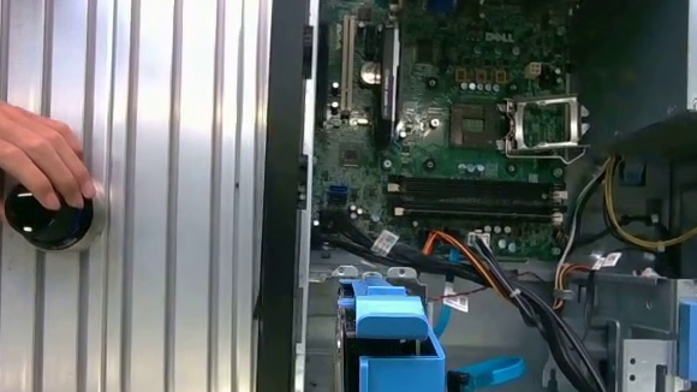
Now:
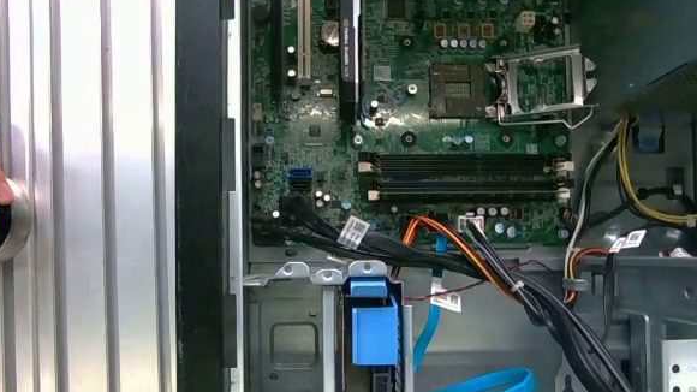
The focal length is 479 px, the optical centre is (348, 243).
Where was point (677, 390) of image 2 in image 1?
[632, 377]
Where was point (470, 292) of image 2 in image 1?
[475, 296]
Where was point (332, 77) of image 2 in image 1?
[368, 109]
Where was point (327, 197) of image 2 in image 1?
[359, 211]
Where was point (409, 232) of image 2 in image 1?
[427, 244]
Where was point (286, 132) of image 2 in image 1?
[327, 154]
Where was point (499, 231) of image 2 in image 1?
[502, 246]
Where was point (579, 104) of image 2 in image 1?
[574, 144]
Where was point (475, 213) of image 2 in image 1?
[482, 230]
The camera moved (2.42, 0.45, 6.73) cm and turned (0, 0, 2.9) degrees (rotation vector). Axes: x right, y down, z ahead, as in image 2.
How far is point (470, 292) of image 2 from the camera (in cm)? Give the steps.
Match in image 1: (475, 296)
Lens distortion: small
With the camera's turn undone = (475, 296) rotated by (0, 0, -2.9) degrees = (478, 290)
Parallax in x = 478 - 470 = 8 px, too small to triangulate
Depth by eye: about 38.0 cm
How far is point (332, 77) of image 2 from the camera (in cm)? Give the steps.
Match in image 1: (368, 109)
Lens distortion: small
With the camera's turn undone = (368, 109) rotated by (0, 0, -2.9) degrees = (361, 108)
Parallax in y = 108 - 77 = 31 px
Pixels from centre = 108 - 243 = -135 px
Depth = (focal length * move down - pixels from centre * move ahead) / parallax = (479 * 0.45 - (-135) * 6.73) / 31 = (215.55 - (-908.55)) / 31 = 1124.1 / 31 = 36.3 cm
